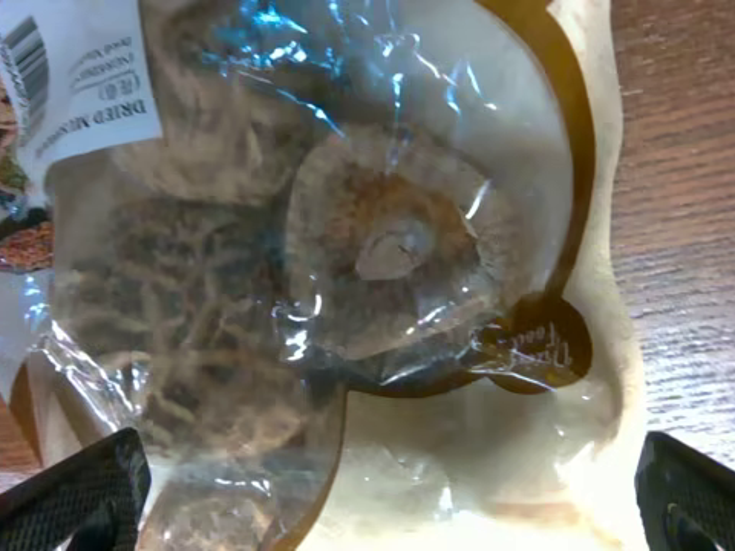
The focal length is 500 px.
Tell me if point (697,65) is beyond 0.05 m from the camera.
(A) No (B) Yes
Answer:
(B) Yes
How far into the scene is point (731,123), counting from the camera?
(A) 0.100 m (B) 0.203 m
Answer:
(A) 0.100 m
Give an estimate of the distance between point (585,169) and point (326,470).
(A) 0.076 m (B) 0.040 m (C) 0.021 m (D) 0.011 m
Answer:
(A) 0.076 m
